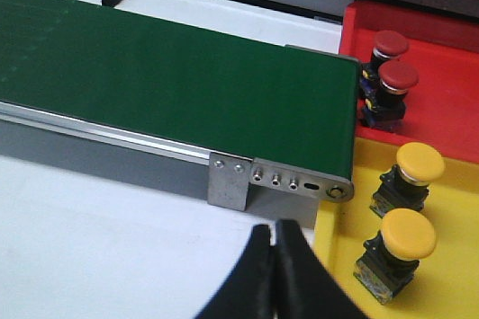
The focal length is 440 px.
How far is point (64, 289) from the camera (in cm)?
32.2
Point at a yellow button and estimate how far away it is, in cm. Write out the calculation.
Pixel: (408, 234)
Edge pixels: (382, 234), (435, 234)
Span in the image = 435 - 382 = 53 px
True span ~ 3.5 cm
Distance = focal length * true span / span in the image = 440 * 3.5 / 53 = 29.1 cm
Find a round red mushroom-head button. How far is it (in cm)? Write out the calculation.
Pixel: (398, 75)
Edge pixels: (379, 75), (418, 75)
Span in the image = 418 - 379 = 39 px
True span ~ 3.6 cm
Distance = focal length * true span / span in the image = 440 * 3.6 / 39 = 40.6 cm
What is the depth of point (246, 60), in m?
0.414
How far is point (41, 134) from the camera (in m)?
0.415
